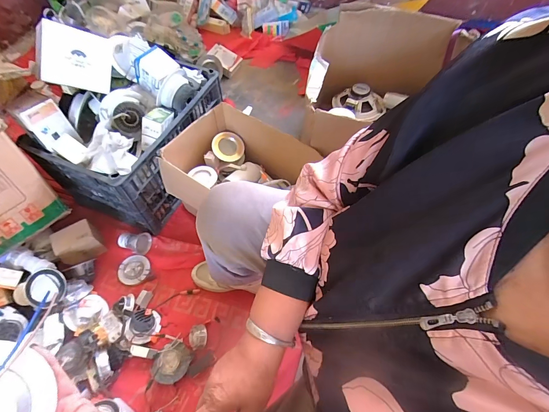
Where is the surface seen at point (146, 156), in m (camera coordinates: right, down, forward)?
(-0.332, -0.130, 0.783)

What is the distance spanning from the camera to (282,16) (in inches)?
58.89

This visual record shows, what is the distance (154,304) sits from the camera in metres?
0.840

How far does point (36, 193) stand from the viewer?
0.776 metres

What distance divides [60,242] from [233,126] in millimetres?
591

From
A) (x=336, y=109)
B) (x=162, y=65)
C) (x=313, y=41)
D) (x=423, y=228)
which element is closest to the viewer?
(x=423, y=228)

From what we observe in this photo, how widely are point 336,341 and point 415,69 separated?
103.8cm

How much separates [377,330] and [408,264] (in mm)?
70

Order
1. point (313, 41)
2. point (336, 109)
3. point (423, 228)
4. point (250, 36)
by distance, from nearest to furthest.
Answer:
point (423, 228) < point (336, 109) < point (313, 41) < point (250, 36)

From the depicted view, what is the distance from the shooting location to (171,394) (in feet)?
2.397

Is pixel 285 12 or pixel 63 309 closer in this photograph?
pixel 63 309

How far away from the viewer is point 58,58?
724 mm

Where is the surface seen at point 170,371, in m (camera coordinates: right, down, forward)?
(-0.252, 0.399, 0.728)

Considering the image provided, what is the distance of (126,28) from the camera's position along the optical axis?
1348 millimetres

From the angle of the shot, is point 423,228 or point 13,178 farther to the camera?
point 13,178

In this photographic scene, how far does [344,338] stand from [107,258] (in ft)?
2.796

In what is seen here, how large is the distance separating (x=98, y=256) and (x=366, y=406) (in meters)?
0.899

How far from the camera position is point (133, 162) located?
2.569ft

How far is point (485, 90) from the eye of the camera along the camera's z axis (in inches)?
7.82

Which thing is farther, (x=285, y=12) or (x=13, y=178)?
(x=285, y=12)

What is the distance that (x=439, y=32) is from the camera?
3.035 ft

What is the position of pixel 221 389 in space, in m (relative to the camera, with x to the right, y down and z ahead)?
(-0.057, 0.197, 0.324)

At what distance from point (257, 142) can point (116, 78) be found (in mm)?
469
